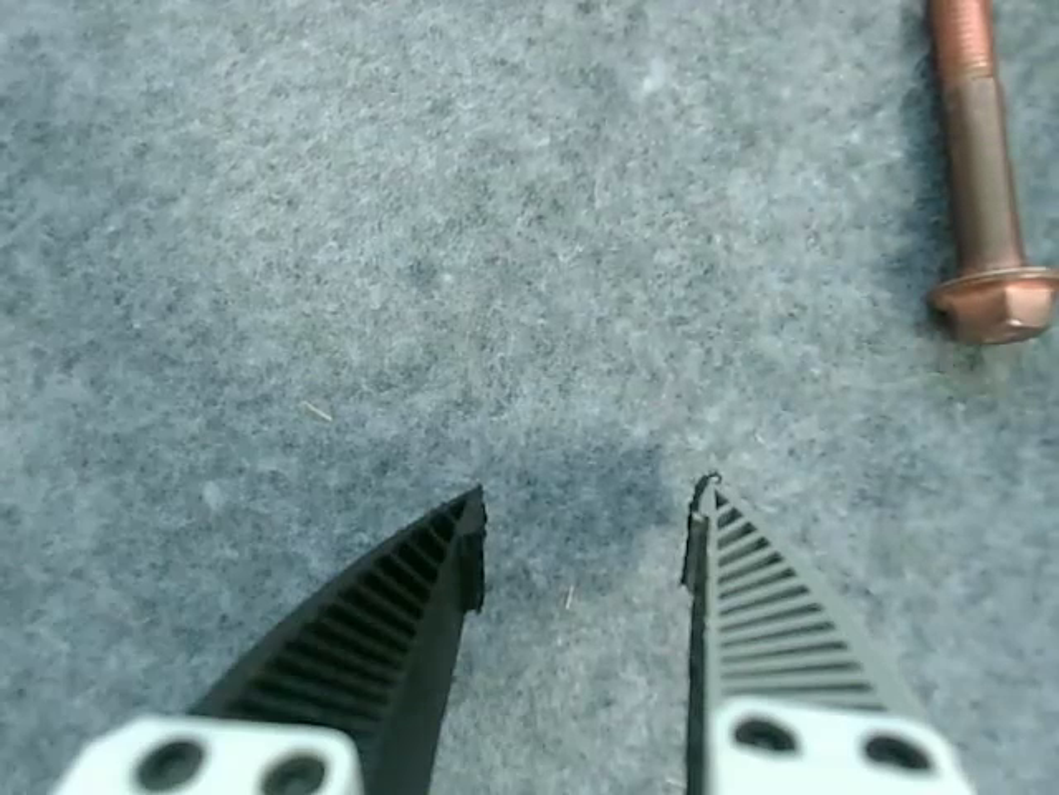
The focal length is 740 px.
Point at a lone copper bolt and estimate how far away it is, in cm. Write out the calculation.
Location: (980, 166)
Edge pixels: (992, 41), (994, 343)
Size in the image = sqrt((994 - 992)^2 + (343 - 41)^2) = 302 px
Physical size: about 5.5 cm
Distance = focal length * physical size / size in the image = 740 * 5.5 / 302 = 13.5 cm
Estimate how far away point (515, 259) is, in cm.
13.9
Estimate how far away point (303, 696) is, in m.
0.085
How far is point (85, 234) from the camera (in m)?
0.145
